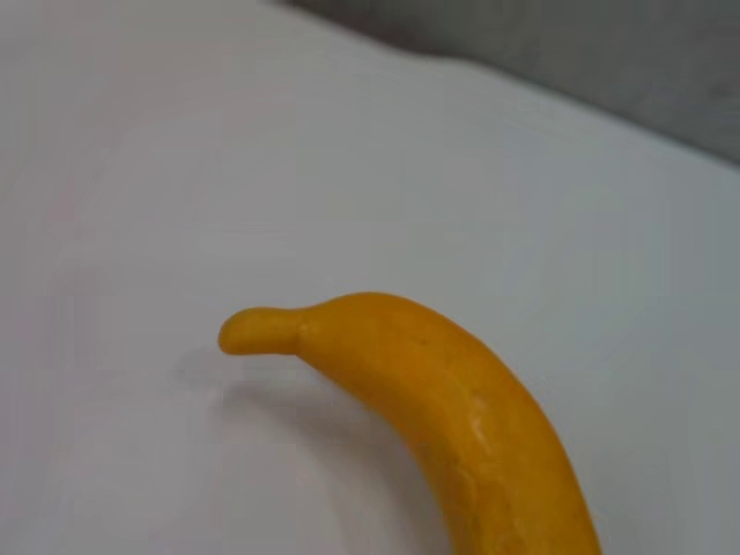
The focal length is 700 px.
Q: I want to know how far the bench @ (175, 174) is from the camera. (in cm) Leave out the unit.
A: 35.6
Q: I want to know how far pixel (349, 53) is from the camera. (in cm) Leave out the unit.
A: 43.2
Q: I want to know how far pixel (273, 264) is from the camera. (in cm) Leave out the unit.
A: 33.9
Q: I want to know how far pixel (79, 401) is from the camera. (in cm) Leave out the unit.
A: 28.2
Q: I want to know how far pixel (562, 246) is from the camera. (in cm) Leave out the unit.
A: 39.0
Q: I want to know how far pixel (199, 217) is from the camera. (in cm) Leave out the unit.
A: 34.5
